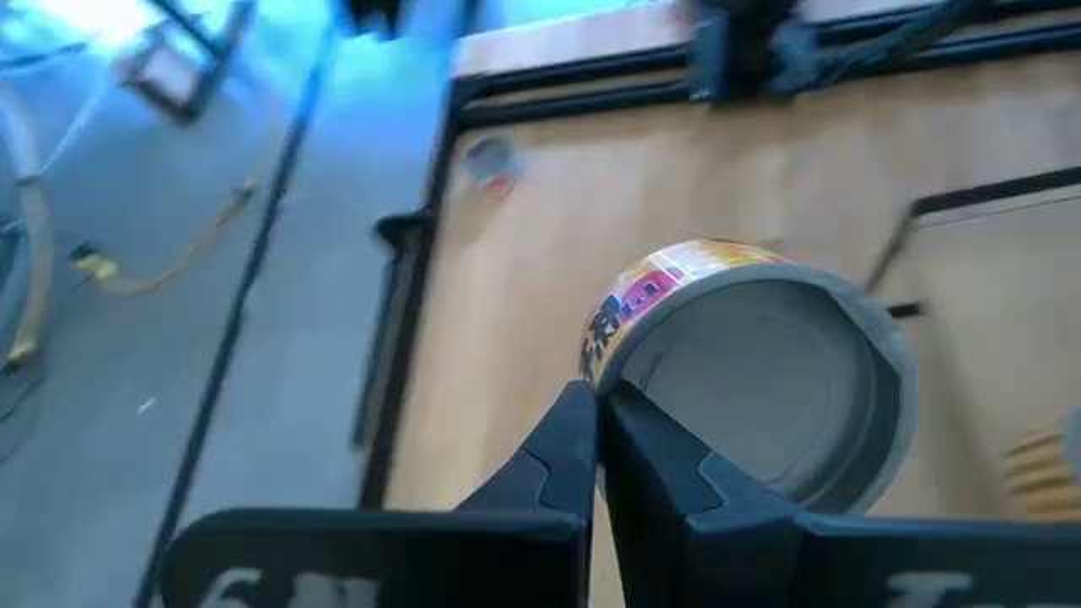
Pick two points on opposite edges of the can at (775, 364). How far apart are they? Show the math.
Actual size: about 6.9 cm
Endpoints: (619, 278), (910, 440)
Apparent size = sqrt((910 - 619)^2 + (440 - 278)^2) = 333 px
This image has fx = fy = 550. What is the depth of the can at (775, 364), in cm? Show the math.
Depth = focal length * actual size / apparent size = 550 * 6.9 / 333 = 11.4 cm
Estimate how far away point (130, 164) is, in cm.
249.1
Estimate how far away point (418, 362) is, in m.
0.596
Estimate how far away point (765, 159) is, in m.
0.570
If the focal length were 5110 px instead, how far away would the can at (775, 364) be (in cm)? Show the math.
Depth = focal length * actual size / apparent size = 5110 * 6.9 / 333 = 105.9 cm
